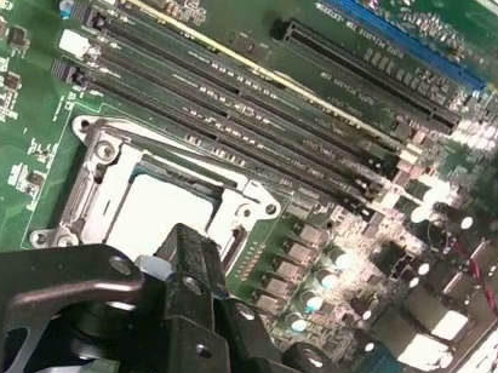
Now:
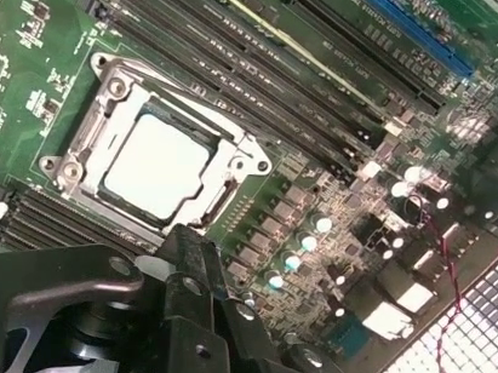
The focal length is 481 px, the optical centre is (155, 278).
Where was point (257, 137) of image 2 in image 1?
[262, 181]
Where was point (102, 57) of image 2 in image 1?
[84, 120]
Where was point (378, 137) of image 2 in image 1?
[391, 164]
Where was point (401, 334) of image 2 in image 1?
[439, 364]
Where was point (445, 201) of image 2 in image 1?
[469, 220]
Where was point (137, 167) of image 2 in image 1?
[137, 231]
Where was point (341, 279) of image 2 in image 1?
[367, 313]
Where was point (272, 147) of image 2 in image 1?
[278, 188]
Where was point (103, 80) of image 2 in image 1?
[89, 145]
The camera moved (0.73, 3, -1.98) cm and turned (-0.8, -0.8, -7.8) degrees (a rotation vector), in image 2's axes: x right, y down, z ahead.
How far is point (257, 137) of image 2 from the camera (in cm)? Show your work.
In image 1: (262, 181)
Lens distortion: small
Without the rotation = (262, 181) rotated by (0.8, 0.8, 7.8) degrees = (282, 190)
Parallax in y = 190 - 137 = 53 px
Pixels from centre = 190 - 278 = -88 px
Depth = (focal length * move down - pixels from centre * move ahead) / parallax = (481 * 3 - (-88) * (-1.98)) / 53 = (1443 - 174.24) / 53 = 1268.76 / 53 = 23.9 cm
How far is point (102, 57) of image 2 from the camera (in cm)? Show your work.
In image 1: (84, 120)
Lens distortion: small
Without the rotation = (84, 120) rotated by (0.8, 0.8, 7.8) degrees = (113, 105)
Parallax in y = 105 - 57 = 48 px
Pixels from centre = 105 - 278 = -173 px
Depth = (focal length * move down - pixels from centre * move ahead) / parallax = (481 * 3 - (-173) * (-1.98)) / 48 = (1443 - 342.54) / 48 = 1100.46 / 48 = 22.9 cm
